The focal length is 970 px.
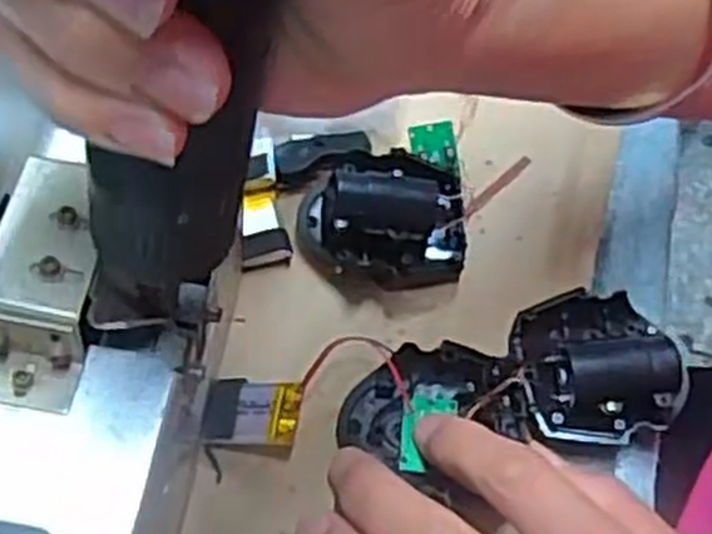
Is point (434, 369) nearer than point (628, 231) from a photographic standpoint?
Yes

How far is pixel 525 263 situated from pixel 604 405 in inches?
2.80

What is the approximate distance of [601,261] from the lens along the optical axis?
14.65 inches

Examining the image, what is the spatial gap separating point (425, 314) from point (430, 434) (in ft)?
0.184

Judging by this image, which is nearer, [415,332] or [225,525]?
[225,525]

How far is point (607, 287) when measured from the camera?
1.200 ft

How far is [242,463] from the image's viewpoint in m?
0.313

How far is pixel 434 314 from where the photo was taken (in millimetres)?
350

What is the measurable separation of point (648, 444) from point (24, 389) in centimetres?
20.5

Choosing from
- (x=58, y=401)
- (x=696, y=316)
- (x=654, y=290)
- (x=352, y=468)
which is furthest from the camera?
(x=696, y=316)

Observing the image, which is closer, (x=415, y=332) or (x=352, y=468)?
(x=352, y=468)

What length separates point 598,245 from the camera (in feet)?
1.229

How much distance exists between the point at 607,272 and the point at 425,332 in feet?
0.255

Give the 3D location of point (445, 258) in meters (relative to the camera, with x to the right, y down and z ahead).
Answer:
(0.032, -0.003, 0.351)

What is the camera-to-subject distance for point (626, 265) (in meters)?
0.369

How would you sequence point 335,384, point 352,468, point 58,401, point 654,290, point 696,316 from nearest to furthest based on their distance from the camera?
point 58,401 → point 352,468 → point 335,384 → point 654,290 → point 696,316

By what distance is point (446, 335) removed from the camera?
344mm

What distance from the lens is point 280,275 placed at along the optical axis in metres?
0.351

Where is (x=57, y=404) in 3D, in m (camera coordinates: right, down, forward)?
(-0.073, 0.033, 0.237)

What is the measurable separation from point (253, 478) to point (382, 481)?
0.158ft

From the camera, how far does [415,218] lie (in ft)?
1.176

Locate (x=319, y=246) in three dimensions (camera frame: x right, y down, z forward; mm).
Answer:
(-13, -8, 352)

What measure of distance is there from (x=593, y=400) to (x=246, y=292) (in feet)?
0.414
